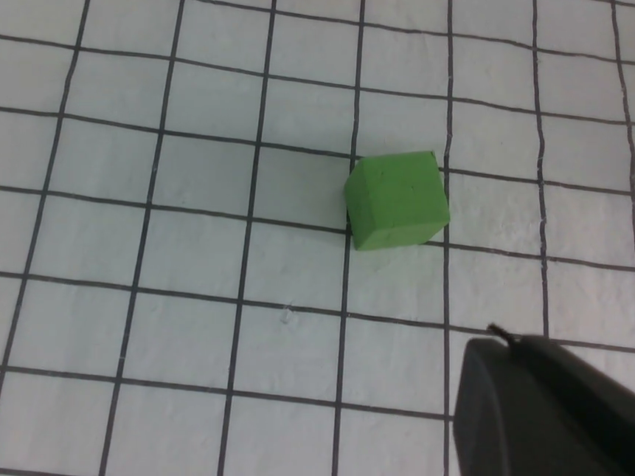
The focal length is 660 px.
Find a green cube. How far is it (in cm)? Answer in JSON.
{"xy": [396, 201], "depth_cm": 28.7}
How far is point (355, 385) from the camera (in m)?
0.294
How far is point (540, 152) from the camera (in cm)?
34.6
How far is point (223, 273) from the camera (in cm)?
30.4
